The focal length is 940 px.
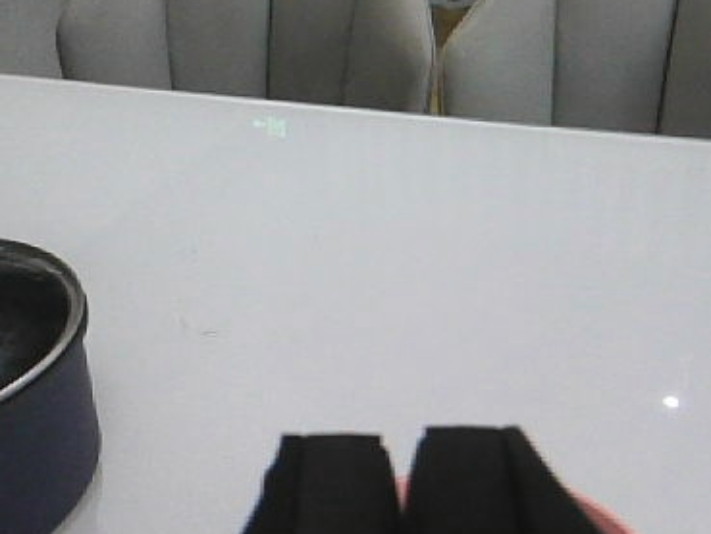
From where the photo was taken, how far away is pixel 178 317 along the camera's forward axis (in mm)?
585

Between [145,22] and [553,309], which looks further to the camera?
[145,22]

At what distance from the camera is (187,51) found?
117.4 cm

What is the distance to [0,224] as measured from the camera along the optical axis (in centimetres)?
71.2

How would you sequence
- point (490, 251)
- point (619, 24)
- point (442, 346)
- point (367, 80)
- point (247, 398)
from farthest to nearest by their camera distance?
point (367, 80) → point (619, 24) → point (490, 251) → point (442, 346) → point (247, 398)

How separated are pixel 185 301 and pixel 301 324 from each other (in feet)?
0.264

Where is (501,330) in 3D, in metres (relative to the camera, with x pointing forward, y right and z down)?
(0.556, 0.087, 0.038)

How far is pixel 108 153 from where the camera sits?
2.700 ft

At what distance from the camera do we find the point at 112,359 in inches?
21.58

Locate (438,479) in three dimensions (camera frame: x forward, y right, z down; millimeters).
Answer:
(104, 9, 23)

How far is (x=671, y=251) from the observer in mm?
625

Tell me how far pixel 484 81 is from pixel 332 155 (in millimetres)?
286

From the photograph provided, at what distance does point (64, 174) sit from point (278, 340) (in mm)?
322

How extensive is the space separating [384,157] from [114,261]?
24.6 centimetres

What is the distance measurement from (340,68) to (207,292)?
22.31 inches

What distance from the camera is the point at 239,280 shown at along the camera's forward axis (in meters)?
0.622

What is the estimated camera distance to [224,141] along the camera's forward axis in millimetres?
832

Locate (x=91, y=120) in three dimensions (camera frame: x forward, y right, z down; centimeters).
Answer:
(88.8, -24.5, -13.7)

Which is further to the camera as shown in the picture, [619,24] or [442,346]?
[619,24]

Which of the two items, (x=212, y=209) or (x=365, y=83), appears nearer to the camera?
(x=212, y=209)

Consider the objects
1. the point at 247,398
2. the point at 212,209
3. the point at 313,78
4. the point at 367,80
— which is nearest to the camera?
the point at 247,398

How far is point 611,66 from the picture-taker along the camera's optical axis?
1.022 meters

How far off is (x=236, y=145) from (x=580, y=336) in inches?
15.36
